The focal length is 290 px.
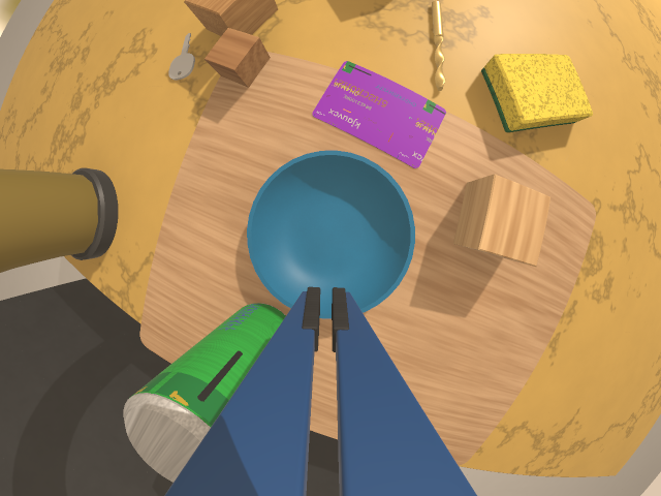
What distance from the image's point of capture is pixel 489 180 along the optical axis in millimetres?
149

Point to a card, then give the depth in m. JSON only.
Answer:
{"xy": [380, 113], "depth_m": 0.187}

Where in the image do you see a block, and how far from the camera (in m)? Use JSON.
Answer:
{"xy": [503, 219], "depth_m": 0.145}

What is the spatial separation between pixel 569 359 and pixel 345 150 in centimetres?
28.3

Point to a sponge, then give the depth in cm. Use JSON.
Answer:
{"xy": [535, 90], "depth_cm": 14.9}

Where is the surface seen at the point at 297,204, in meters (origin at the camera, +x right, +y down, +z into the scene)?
(-0.022, -0.030, 0.194)

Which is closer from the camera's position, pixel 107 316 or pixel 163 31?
pixel 163 31

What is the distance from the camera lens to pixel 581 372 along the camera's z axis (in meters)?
0.193

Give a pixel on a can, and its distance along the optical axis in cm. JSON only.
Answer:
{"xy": [196, 390], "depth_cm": 9.1}

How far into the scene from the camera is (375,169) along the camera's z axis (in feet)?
0.553

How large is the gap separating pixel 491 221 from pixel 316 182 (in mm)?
114

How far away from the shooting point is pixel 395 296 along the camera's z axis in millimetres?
200

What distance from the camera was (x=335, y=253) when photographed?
0.644ft

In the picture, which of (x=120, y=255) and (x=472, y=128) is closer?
(x=472, y=128)

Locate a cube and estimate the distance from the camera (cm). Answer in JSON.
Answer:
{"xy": [232, 13], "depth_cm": 15.2}

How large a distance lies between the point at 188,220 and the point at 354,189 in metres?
0.131

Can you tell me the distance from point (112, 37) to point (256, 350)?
1.225ft

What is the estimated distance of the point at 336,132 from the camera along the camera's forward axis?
192 millimetres

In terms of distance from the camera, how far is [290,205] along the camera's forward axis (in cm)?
19.3

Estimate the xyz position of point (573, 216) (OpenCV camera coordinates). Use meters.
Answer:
(0.208, -0.027, 0.181)

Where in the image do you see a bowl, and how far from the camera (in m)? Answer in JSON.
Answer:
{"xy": [331, 229], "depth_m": 0.195}

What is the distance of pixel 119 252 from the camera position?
0.217m
